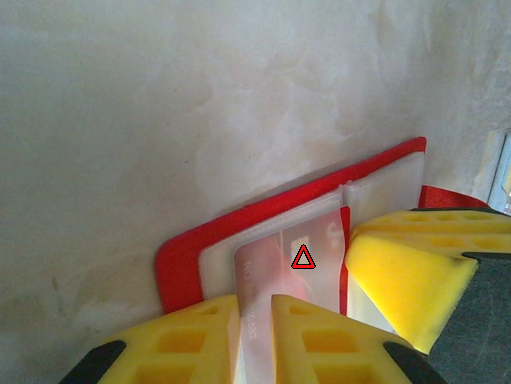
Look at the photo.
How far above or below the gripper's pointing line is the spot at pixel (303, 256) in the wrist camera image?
Up: 0.5cm.

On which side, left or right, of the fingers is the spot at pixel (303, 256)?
Right.

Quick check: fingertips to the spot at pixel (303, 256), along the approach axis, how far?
Around 1.9cm.

